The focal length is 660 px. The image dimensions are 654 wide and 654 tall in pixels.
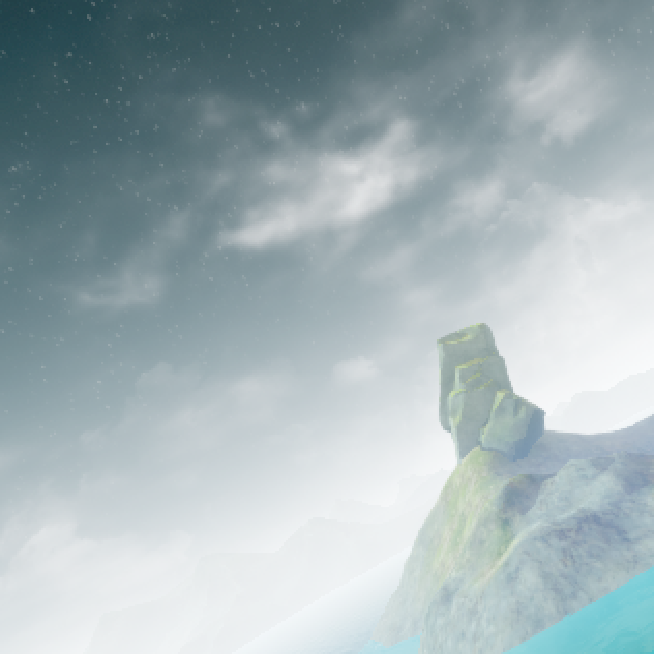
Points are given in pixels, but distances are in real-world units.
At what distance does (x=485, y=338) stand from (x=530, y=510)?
3086 cm

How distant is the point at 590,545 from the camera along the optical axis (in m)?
39.3

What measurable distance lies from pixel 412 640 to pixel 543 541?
2495 centimetres

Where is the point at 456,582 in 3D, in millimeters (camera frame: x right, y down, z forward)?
(9755, 18860, 47246)

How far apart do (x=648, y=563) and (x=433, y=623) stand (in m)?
16.3

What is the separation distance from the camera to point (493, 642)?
38506 millimetres

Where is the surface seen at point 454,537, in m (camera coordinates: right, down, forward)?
(12.70, 20.50, 62.58)

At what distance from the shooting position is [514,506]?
159ft

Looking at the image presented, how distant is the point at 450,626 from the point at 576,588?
32.9 ft

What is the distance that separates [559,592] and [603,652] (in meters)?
6.00

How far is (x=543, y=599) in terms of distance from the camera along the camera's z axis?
38030 millimetres

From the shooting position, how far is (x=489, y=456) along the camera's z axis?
217 ft

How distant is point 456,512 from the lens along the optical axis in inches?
2570

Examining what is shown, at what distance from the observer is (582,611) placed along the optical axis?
35982 mm

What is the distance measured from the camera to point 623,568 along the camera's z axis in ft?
121

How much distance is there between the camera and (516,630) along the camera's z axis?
37728mm

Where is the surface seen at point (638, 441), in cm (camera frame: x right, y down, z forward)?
(3236, 1196, 6346)

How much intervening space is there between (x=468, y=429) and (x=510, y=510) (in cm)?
2308
